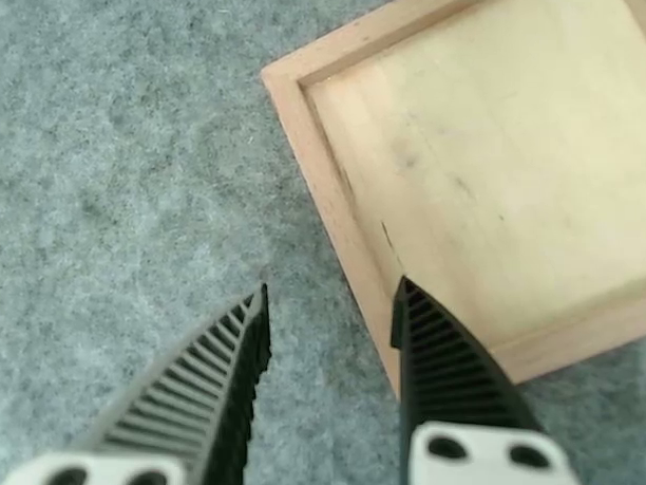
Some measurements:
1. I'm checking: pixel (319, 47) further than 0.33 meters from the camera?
No
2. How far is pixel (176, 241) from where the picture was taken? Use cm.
16.8 centimeters
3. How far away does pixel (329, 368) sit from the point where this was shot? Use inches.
6.0 inches
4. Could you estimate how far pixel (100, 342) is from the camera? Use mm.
169 millimeters
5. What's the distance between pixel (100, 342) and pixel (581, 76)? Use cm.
18.1 centimeters
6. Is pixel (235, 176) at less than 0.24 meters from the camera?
Yes
